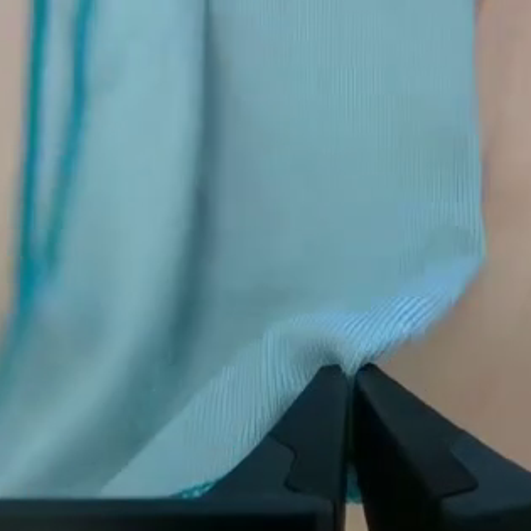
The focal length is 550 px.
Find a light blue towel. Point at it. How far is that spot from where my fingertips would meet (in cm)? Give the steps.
Where the fingertips would meet: pixel (346, 390), depth ~ 11.0 cm
Light blue towel: pixel (253, 236), depth ~ 17.8 cm
Ahead = object depth - fingertip depth = 17.8 - 11.0 = 6.8 cm
Right of the fingertips ~ -2.4 cm
Down from the fingertips ~ -3.8 cm
Total distance = sqrt(ahead**2 + right**2 + down**2) = sqrt(6.8**2 + (-2.4)**2 + (-3.8)**2) = 8.2 cm
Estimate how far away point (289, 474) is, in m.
0.064
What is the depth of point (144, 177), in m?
0.180
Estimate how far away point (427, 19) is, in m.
0.175
